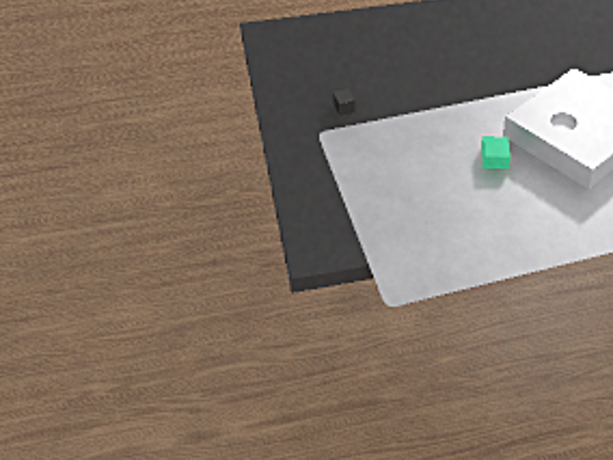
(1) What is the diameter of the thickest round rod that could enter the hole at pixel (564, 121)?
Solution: 4 centimeters
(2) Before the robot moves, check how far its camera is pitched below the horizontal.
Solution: 47 deg
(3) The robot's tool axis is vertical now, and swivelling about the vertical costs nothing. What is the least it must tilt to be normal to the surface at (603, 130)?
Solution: 0 deg
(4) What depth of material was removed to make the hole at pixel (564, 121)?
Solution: 1 centimeter
